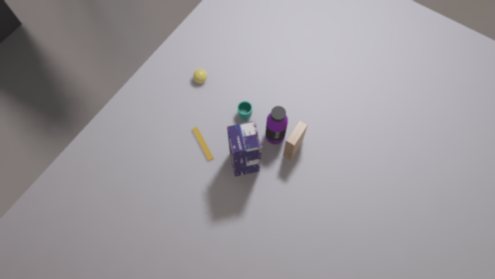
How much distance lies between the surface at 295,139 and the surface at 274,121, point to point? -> approximately 5.6 cm
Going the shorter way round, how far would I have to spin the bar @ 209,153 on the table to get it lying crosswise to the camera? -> approximately 62°
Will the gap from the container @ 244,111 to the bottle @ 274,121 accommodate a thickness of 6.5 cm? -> no
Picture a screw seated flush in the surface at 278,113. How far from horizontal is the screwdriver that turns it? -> approximately 90°
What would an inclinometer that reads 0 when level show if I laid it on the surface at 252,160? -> approximately 90°
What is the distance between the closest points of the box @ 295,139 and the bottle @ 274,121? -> approximately 1.7 cm
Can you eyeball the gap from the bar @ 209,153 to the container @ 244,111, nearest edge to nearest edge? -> approximately 9.2 cm
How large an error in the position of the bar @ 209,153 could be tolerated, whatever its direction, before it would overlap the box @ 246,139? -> approximately 3.5 cm
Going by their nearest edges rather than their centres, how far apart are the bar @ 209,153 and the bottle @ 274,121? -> approximately 12.1 cm
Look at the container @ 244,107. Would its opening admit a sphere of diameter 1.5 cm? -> yes
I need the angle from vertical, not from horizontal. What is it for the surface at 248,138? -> approximately 90°
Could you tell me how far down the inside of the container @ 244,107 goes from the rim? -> approximately 2.4 cm
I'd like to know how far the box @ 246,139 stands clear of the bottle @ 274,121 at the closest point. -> approximately 3.4 cm
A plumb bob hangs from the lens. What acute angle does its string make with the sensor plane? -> approximately 67°
